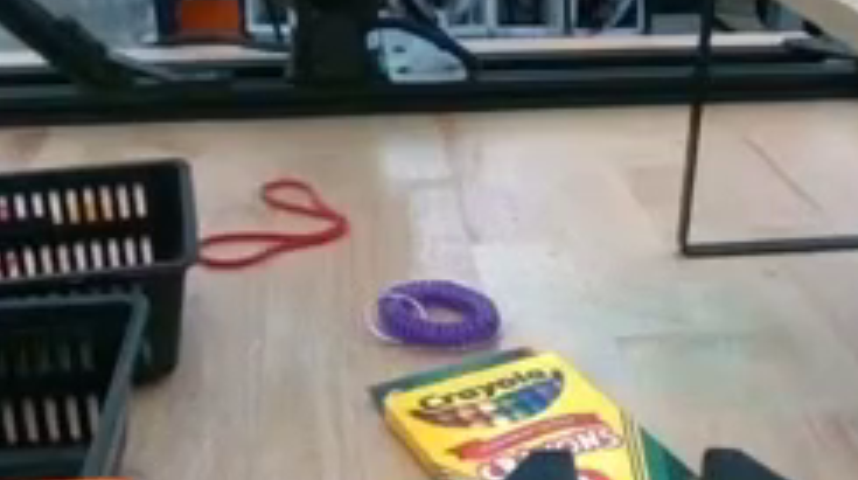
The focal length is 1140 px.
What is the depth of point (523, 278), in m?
0.519
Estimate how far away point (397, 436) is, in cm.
40.2
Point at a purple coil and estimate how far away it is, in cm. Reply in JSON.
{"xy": [436, 313], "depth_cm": 48.1}
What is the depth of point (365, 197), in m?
0.607
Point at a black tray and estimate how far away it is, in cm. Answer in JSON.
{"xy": [78, 229], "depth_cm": 48.6}
